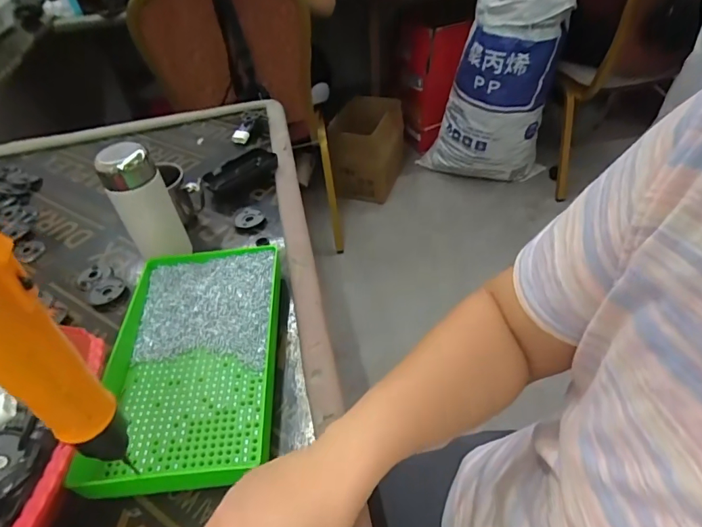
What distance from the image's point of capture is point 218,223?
2.000 feet

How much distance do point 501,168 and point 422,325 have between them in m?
0.85

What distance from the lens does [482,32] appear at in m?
1.58

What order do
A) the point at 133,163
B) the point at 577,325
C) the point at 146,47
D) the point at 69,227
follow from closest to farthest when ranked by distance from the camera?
the point at 577,325 < the point at 133,163 < the point at 69,227 < the point at 146,47

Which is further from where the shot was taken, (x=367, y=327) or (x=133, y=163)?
(x=367, y=327)

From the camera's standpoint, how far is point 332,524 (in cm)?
26.4

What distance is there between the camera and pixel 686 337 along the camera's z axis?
0.20m

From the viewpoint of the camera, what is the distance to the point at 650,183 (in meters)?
0.24

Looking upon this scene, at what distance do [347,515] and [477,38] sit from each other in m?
1.74

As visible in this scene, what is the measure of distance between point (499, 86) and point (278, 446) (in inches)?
64.08

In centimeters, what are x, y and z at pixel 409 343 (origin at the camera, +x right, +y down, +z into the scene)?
(19.3, 26.2, 148.0)

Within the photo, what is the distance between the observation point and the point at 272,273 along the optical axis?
0.48 m

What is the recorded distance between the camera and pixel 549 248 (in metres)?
0.32

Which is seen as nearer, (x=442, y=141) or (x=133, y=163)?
(x=133, y=163)

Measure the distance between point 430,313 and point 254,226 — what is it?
1.05m

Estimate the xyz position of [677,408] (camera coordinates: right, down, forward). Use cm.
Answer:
(15.0, 6.6, 20.6)

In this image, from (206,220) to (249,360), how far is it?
26.9 cm

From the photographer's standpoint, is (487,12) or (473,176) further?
(473,176)

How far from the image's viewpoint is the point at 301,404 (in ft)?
1.30

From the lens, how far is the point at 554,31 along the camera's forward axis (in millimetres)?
1527

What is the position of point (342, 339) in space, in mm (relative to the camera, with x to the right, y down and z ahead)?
(-27, 245, 1459)

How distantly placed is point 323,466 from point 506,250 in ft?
4.91

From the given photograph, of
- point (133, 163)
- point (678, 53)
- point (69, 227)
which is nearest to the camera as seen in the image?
point (133, 163)
